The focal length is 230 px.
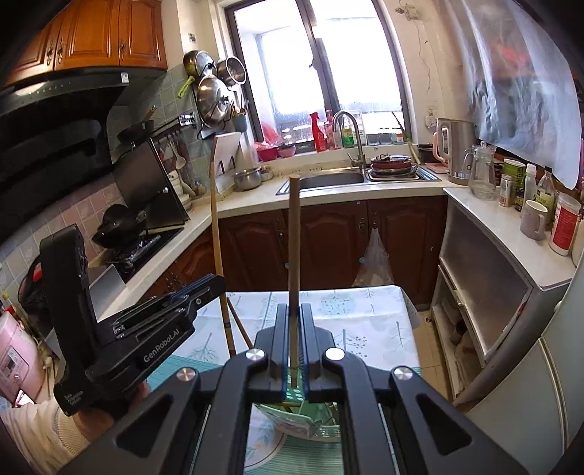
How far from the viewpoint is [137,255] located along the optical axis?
744 millimetres

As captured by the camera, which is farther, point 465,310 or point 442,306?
point 442,306

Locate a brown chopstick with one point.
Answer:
[294,249]

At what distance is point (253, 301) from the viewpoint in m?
0.58

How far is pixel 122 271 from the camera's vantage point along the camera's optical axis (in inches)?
25.98

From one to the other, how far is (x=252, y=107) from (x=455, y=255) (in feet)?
5.09

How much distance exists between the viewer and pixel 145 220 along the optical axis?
0.78 m

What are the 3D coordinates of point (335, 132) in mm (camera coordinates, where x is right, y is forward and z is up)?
(281, 1300, 780)

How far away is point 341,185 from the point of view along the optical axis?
989 mm

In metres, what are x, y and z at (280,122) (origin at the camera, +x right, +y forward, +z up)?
(-0.095, 1.435, 0.935)

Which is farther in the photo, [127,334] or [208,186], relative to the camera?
[208,186]

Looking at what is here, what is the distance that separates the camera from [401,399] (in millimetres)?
51

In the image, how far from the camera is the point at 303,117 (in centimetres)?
138.3

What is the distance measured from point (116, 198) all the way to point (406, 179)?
153.4 cm

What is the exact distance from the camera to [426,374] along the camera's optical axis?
2.698ft

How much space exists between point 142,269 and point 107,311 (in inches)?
8.69

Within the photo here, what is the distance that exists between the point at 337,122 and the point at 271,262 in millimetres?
978

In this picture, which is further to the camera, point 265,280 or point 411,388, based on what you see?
point 265,280
